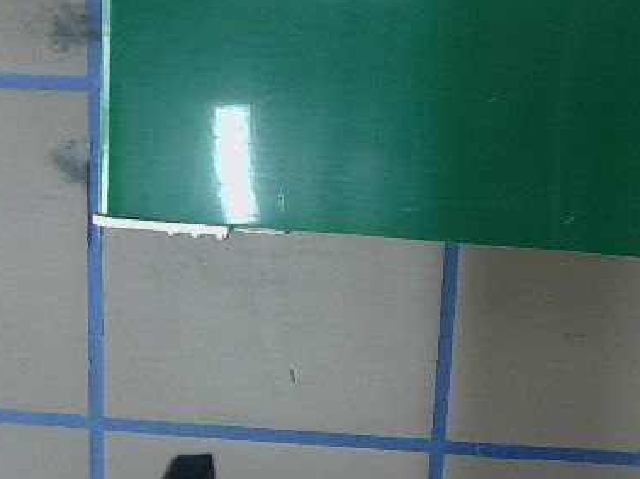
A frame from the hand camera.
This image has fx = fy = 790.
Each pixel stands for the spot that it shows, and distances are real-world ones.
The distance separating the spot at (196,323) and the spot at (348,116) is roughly 20 cm.
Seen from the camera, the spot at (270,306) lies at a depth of 55 cm.
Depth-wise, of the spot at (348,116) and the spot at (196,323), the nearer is the spot at (348,116).
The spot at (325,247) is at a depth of 53 cm.
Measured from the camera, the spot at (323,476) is 57 cm away.
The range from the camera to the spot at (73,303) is 56 cm.
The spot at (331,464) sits 57 cm from the camera.
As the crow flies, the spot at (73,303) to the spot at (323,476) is 21 cm.
